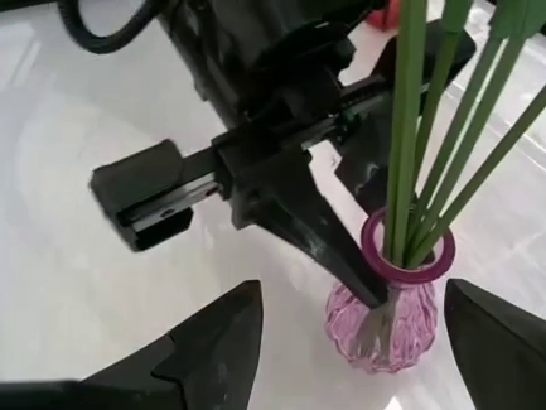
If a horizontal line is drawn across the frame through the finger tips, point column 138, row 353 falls below it.
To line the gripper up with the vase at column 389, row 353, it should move 2.5 centimetres to the right and 7.3 centimetres down.
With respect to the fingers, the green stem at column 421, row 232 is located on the right.
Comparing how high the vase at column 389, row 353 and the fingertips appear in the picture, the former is lower.
